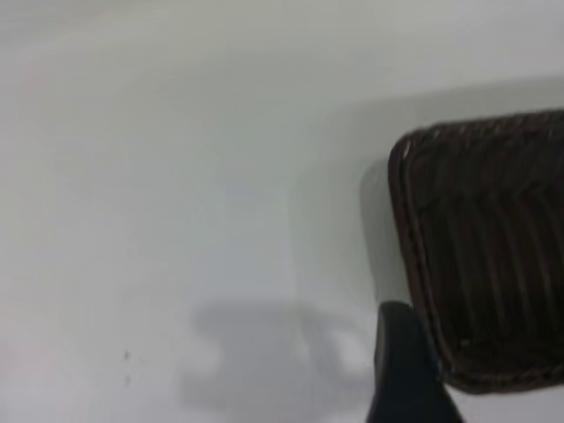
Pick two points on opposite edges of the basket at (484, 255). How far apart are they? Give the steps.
Physical size ≈ 19.6 cm
Edges: (475, 120), (475, 393)
Size in pixels = 393 - 120 = 273 px
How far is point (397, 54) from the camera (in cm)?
53.7
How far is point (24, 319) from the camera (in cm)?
47.4
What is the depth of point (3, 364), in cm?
46.4
